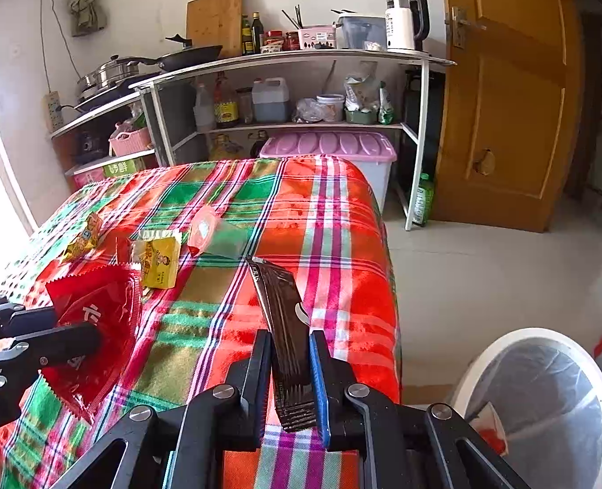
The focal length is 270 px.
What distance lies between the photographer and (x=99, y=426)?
10.9cm

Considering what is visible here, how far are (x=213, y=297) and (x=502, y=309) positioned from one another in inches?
38.83

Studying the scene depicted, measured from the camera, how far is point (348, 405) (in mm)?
71

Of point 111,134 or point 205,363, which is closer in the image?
point 205,363

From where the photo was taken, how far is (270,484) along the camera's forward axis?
0.096 metres

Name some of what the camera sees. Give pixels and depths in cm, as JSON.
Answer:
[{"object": "dark wrapper", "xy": [285, 323], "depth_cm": 11.9}, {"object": "metal kitchen shelf", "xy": [296, 54], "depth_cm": 74.6}]

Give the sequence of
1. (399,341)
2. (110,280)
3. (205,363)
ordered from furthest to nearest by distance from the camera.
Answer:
(399,341)
(205,363)
(110,280)

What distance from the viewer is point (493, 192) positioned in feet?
3.348

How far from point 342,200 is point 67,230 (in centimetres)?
42.5

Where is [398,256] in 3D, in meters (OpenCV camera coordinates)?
(0.371, 0.042, 0.997)

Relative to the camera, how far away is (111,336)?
0.111 metres

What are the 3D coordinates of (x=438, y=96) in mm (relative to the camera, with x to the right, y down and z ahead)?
(564, -618, 899)

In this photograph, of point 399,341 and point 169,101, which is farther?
point 169,101

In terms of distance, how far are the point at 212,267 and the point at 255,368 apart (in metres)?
0.155

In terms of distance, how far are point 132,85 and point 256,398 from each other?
1.166 metres

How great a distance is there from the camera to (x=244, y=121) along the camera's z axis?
120.3 cm

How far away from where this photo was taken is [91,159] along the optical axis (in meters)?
1.060

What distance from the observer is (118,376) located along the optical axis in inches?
3.92
